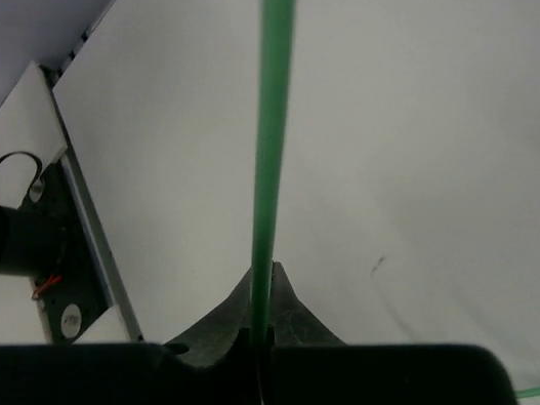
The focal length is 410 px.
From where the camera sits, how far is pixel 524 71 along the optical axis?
0.672 ft

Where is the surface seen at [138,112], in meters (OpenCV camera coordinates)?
(-0.124, -0.085, 0.390)

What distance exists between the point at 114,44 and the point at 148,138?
0.480ft

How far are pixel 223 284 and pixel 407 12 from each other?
213 millimetres

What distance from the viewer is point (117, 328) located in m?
0.333

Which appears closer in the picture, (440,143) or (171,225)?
(440,143)

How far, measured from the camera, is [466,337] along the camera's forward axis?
0.623ft

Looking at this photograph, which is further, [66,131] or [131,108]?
[66,131]

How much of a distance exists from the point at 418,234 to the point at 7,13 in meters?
0.551

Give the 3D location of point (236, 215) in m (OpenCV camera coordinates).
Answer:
(-0.024, 0.010, 0.291)

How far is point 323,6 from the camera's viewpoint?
0.957 ft

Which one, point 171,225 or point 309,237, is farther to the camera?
point 171,225

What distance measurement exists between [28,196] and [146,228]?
19.7cm

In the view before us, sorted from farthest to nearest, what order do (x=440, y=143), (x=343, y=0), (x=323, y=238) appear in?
(x=343, y=0) → (x=323, y=238) → (x=440, y=143)

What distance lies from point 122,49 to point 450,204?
1.221 ft

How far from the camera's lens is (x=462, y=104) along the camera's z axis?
0.219 metres

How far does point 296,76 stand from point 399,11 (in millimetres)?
78

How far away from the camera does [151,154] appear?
0.364 meters

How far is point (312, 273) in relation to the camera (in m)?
0.246

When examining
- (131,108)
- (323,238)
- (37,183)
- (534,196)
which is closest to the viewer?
(534,196)

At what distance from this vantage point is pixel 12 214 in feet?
1.191

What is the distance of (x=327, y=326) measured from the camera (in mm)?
232

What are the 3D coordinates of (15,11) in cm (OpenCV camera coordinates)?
(-31.0, -23.2, 50.8)
